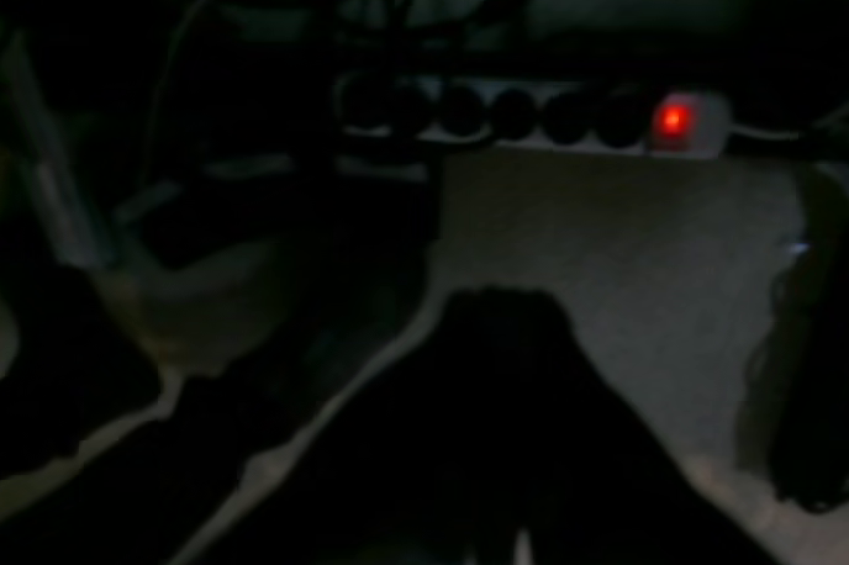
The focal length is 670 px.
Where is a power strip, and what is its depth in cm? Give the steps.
Pixel: (558, 116)
Endpoints: (335, 107), (731, 125)
Size in the image = √((731 - 335)² + (125 - 107)²) = 396 px
Real size ≈ 32.0 cm
Distance = focal length · real size / size in the image = 670 · 32.0 / 396 = 54.1 cm
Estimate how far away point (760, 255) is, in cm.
62.7
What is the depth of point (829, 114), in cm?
50.6
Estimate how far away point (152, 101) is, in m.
0.650
